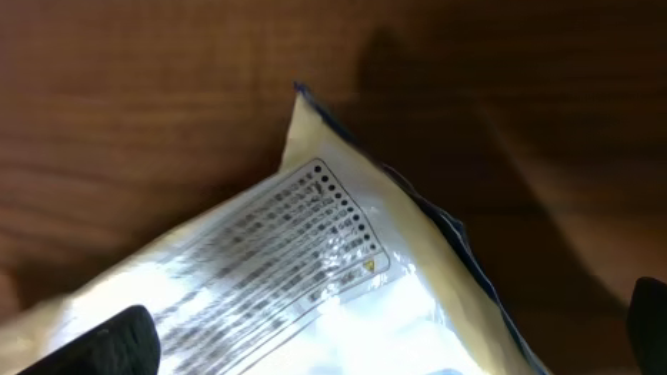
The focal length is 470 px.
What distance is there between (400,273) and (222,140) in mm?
90

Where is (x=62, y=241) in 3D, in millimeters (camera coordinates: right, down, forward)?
(-115, 23, 211)

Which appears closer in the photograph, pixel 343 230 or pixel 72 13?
pixel 343 230

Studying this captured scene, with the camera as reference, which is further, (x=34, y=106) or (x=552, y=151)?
(x=34, y=106)

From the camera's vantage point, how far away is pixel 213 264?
150mm

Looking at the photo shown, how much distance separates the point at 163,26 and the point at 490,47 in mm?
127

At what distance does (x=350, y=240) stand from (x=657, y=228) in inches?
3.79

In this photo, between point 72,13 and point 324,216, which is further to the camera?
point 72,13

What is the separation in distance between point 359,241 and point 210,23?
0.348 feet

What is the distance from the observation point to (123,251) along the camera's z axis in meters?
0.201

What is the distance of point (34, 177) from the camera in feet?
0.699

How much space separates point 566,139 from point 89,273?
7.70 inches

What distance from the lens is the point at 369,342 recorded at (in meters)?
0.141

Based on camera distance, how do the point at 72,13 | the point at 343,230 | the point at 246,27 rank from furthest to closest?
the point at 72,13
the point at 246,27
the point at 343,230

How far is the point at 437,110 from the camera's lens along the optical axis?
0.155 m

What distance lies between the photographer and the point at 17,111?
0.700 feet

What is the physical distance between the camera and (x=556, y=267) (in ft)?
0.481

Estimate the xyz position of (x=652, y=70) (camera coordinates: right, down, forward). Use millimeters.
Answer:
(99, -36, 133)

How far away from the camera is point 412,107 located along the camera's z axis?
6.21 inches

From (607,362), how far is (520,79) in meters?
0.097

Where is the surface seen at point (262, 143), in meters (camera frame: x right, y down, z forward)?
(-0.026, -0.017, 0.177)

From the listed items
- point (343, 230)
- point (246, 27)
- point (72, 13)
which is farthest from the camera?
point (72, 13)

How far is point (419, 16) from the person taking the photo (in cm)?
15.5
